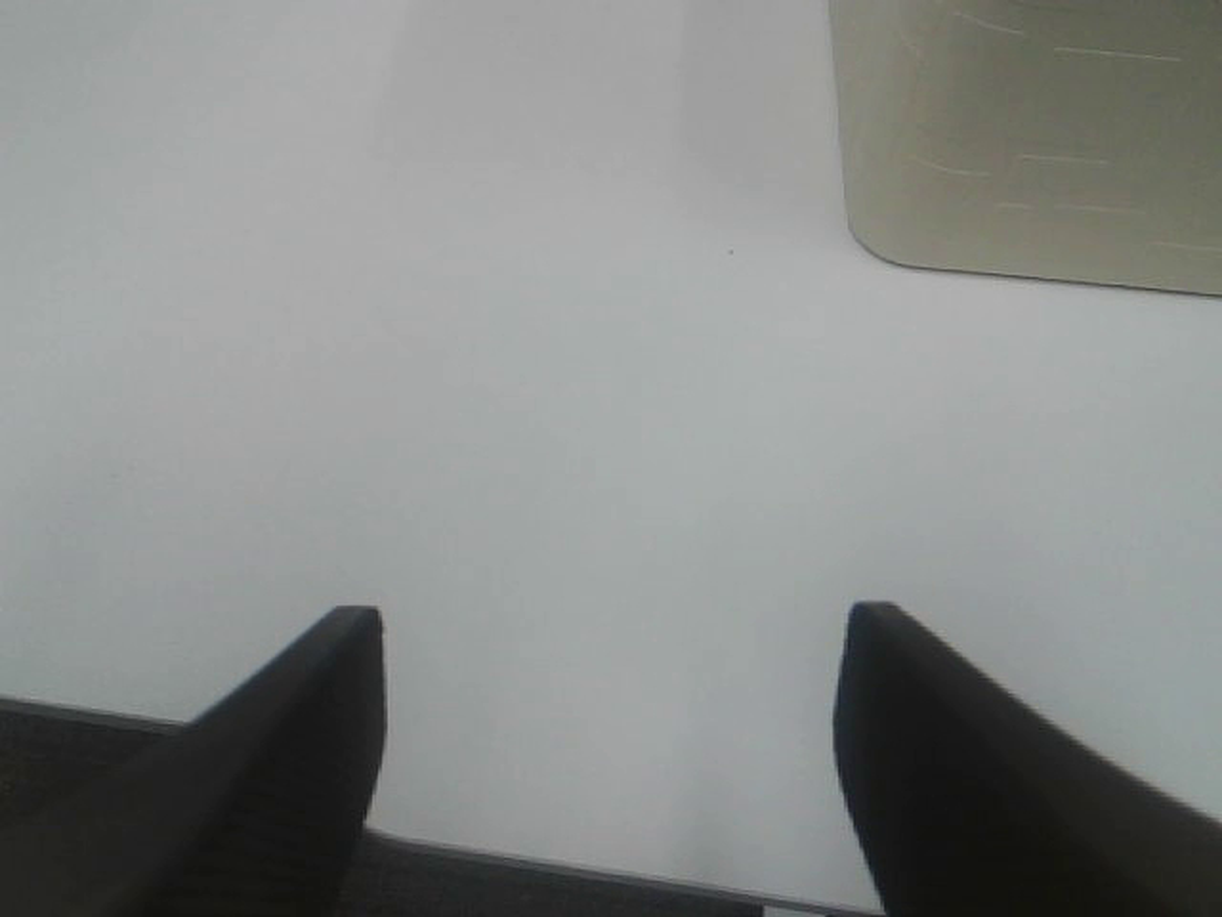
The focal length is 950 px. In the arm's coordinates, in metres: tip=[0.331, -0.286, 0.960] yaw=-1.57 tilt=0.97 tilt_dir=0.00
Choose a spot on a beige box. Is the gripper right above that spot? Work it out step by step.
Beige box: pixel (1032, 134)
Where the gripper would land: below the image
Gap right in the image: about 0.173 m
Gap up in the image: about 0.269 m
Image right, in the arm's axes = (cos(yaw), sin(yaw)) = (cos(-1.57), sin(-1.57)) = (0.001, -1.000)
Image up, in the arm's axes = (-sin(yaw), cos(yaw)) = (1.000, 0.001)
Move = gap right * image right + gap up * image up = 0.173 * (0.001, -1.000) + 0.269 * (1.000, 0.001) = (0.269, -0.173) m
New position = tip + move = (0.331, -0.286) + (0.269, -0.173) = (0.600, -0.459) m
Length of the move = sqrt(0.269^2 + (-0.173)^2) = 0.320 m
Lined up (within 0.02 m)? 0.320 >= 0.02, so no
